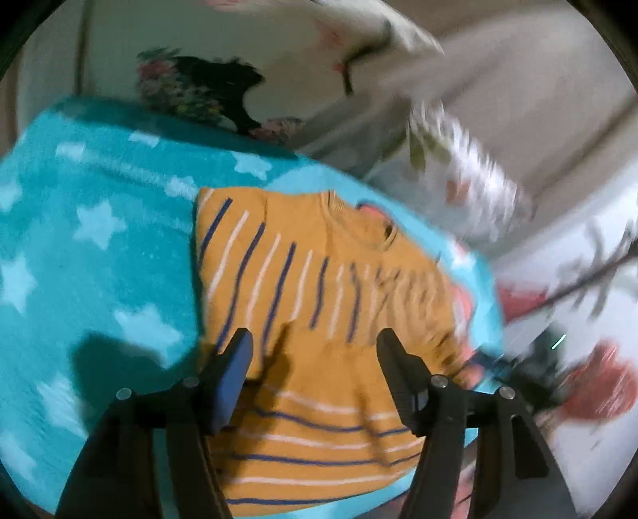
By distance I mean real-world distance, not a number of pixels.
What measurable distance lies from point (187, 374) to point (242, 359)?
4.33 inches

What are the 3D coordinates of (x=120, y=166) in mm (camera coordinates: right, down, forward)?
(-207, -108, 185)

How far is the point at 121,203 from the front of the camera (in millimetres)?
180

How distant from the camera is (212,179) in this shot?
0.251 metres

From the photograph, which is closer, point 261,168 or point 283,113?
point 283,113

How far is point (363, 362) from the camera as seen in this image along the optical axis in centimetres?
24.6

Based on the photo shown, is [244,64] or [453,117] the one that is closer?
[244,64]

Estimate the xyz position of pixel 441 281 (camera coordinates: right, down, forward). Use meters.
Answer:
(0.231, 0.026, 0.404)

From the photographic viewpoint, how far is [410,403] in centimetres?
7.1

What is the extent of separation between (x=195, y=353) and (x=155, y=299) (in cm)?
5.7

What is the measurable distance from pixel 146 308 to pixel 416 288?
0.367m

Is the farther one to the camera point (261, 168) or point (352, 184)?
point (352, 184)

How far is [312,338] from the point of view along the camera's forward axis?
22.5 centimetres

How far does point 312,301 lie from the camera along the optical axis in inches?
9.63

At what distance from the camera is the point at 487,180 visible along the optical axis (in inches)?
15.42

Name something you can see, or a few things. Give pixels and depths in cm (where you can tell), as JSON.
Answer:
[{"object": "floral bedsheet", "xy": [578, 280]}, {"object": "turquoise blanket", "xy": [92, 248]}, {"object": "small mustard-yellow sweater", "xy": [319, 304], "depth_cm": 24.9}]

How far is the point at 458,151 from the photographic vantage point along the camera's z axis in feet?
1.094

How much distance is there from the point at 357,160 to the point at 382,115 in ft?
0.359
